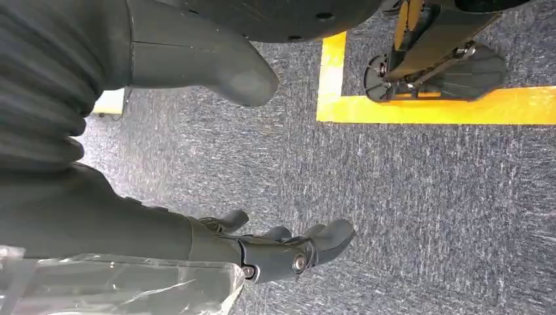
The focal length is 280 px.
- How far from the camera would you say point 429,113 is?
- Depth: 557 millimetres.
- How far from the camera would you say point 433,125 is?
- Depth: 553 millimetres.
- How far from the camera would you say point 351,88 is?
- Depth: 656 millimetres.
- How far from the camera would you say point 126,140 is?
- Depth: 1287 millimetres.
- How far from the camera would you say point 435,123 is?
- Depth: 551 millimetres.
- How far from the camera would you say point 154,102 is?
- Depth: 1158 millimetres.
